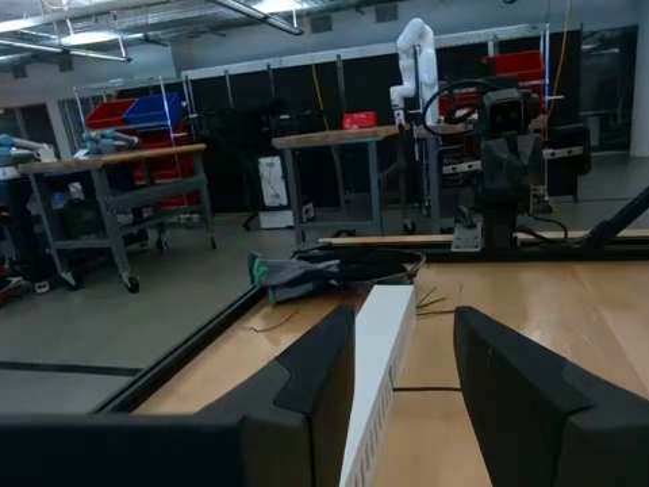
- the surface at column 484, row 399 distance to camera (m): 0.08
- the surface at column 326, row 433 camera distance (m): 0.07
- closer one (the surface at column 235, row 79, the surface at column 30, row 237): surface at column 30, row 237
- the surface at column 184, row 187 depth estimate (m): 3.61
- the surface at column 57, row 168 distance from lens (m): 3.01
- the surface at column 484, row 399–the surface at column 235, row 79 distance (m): 4.15
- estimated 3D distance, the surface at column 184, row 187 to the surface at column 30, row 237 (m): 1.08
